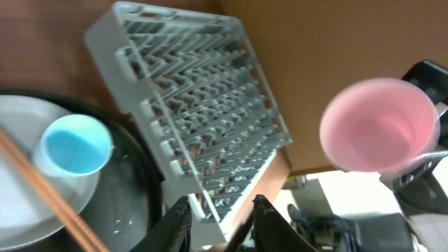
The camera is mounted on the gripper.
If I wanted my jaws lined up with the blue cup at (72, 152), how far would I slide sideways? left 21.3 centimetres
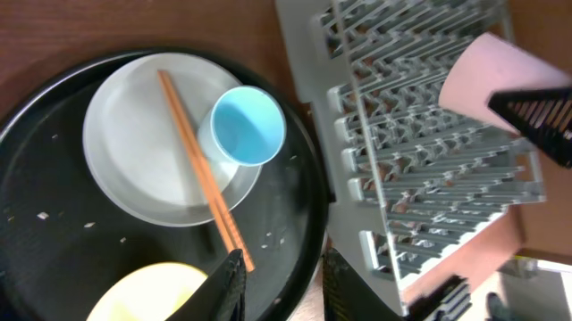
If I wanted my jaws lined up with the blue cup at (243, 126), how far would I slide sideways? left 4.9 centimetres
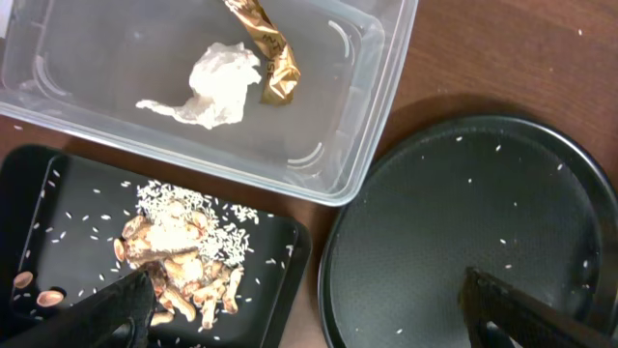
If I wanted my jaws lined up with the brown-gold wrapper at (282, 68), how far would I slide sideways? left 2.5 centimetres
